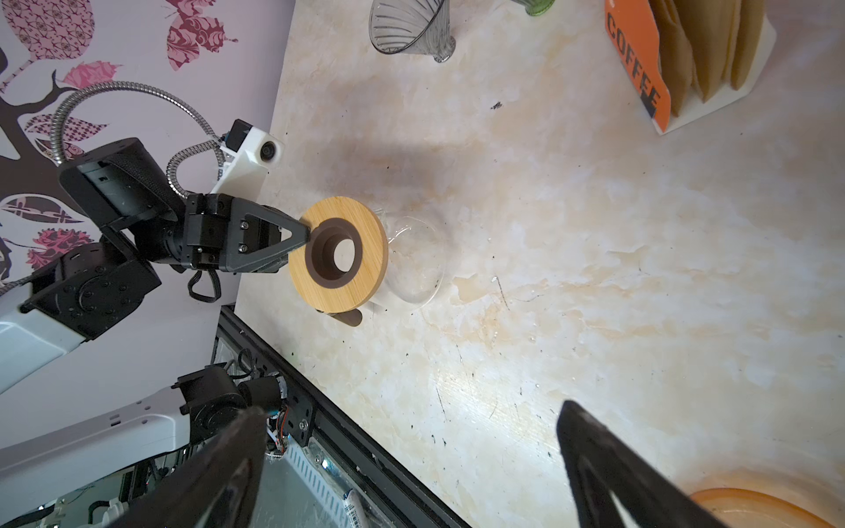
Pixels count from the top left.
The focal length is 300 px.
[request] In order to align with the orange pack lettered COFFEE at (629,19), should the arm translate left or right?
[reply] Right.
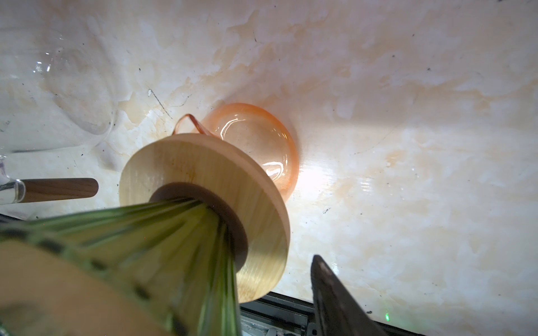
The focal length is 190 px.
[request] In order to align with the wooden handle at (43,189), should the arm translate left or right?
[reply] Left.
